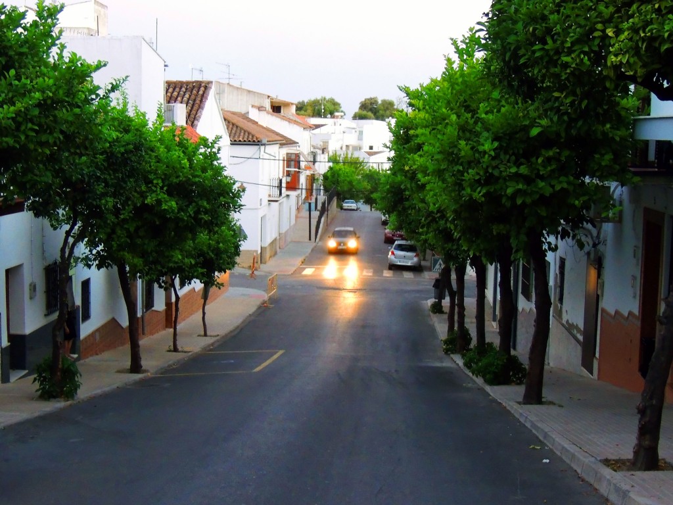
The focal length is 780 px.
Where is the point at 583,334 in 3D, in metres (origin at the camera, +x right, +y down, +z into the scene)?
(5.60, 1.86, 17.81)

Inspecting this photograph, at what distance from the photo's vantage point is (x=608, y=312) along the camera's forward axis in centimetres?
1581

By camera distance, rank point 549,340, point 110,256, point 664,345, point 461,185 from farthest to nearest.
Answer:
point 549,340
point 110,256
point 461,185
point 664,345

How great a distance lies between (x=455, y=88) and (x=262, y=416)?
274 inches

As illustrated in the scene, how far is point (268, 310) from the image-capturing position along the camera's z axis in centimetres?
3238

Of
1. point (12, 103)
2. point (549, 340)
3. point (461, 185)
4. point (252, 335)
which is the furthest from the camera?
point (252, 335)

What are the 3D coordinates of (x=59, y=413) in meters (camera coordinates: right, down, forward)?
(-4.47, 2.59, 12.66)

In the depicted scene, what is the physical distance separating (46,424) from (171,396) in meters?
3.11

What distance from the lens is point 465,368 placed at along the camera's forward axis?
18766mm

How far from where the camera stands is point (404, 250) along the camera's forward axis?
4659 cm

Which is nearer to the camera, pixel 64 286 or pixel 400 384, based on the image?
pixel 64 286

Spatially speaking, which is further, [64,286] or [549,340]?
[549,340]

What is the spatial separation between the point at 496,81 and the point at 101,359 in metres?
13.5

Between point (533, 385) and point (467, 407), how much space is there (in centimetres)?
117

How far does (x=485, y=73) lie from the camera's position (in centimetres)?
1088

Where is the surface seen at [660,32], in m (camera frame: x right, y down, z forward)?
(3.07, -2.08, 7.42)

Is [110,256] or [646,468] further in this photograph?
[110,256]

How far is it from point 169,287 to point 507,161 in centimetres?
1361

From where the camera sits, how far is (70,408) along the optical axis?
13219mm

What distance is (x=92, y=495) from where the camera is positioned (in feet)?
25.8

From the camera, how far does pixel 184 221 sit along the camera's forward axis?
53.3 ft

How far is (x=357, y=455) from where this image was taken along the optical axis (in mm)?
9531

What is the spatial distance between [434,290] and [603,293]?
18.0m
